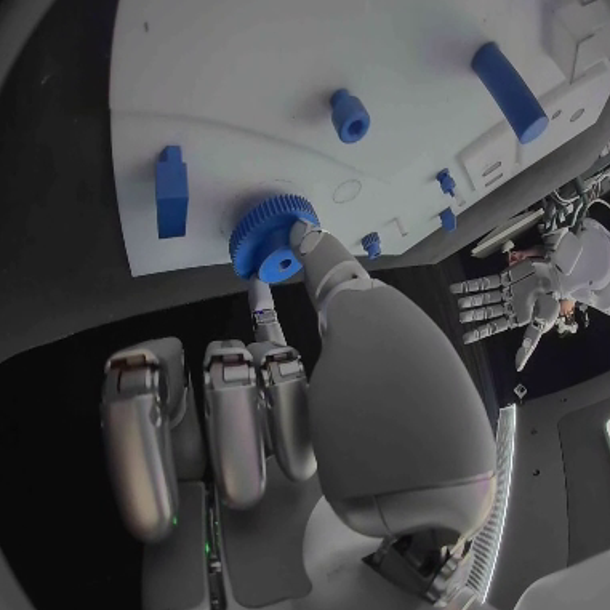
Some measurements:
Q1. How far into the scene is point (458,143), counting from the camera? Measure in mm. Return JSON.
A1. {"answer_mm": 127}

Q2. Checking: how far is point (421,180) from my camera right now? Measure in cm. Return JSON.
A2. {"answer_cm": 16.7}

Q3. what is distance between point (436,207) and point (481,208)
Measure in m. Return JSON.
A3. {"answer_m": 0.177}

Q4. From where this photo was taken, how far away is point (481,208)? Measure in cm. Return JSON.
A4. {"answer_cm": 29.9}

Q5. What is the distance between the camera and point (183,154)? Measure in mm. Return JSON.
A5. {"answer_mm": 79}

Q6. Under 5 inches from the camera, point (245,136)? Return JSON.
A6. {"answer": true}

